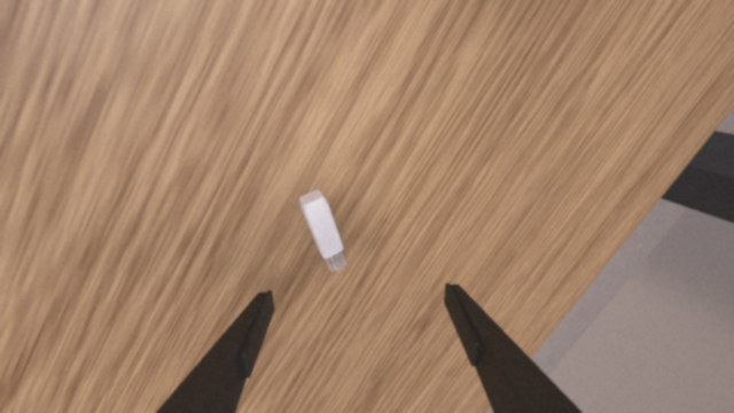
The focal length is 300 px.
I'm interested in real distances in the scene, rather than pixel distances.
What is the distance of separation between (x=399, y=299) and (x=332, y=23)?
0.695 ft

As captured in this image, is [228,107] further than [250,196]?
No

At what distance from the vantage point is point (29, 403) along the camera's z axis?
0.150 metres

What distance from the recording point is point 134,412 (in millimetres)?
183

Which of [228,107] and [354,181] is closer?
[228,107]

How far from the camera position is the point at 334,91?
0.502 feet

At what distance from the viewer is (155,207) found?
0.452ft

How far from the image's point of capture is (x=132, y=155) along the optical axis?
12.5cm

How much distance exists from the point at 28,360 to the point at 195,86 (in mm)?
153

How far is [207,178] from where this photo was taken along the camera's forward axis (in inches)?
5.63

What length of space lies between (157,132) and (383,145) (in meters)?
0.113

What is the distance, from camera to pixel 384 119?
175 millimetres

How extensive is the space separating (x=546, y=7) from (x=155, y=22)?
0.221 m

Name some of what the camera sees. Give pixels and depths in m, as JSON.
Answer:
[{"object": "plug", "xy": [323, 228], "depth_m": 0.174}]

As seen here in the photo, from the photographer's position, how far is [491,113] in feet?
0.699

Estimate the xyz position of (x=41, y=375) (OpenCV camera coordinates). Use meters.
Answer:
(-0.160, 0.083, 0.147)

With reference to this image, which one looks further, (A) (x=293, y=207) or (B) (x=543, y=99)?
(B) (x=543, y=99)

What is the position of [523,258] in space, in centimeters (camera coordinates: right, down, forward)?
(17.8, 5.9, 33.9)
